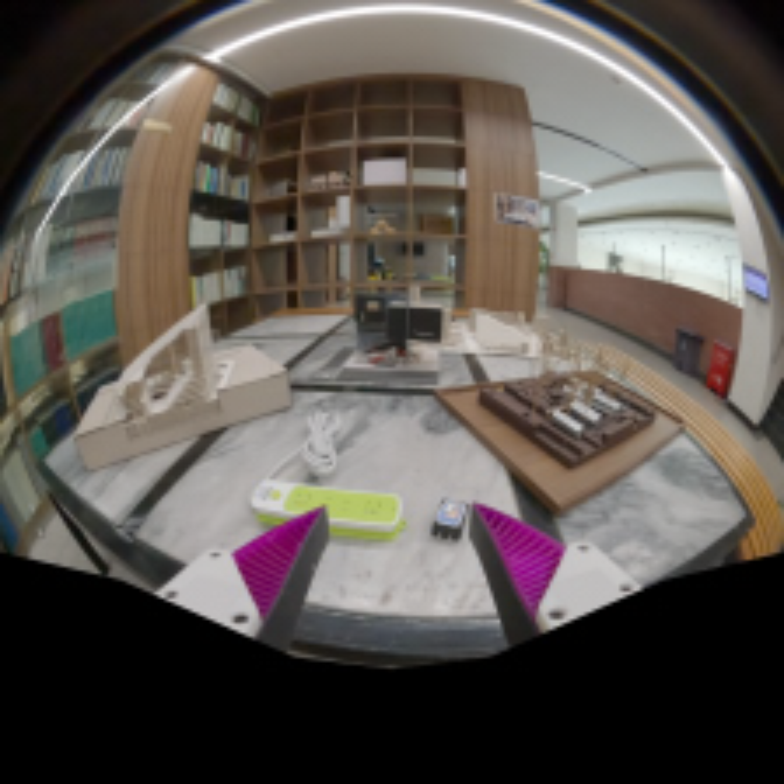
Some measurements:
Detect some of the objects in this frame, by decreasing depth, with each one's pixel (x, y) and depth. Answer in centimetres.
beige architectural model: [488, 330]; 123.0 cm
black box: [372, 309]; 98.7 cm
black box: [404, 320]; 83.8 cm
brown architectural model: [575, 418]; 54.0 cm
beige architectural model: [180, 386]; 51.2 cm
brown wooden board: [540, 474]; 44.1 cm
green white power strip: [351, 512]; 35.1 cm

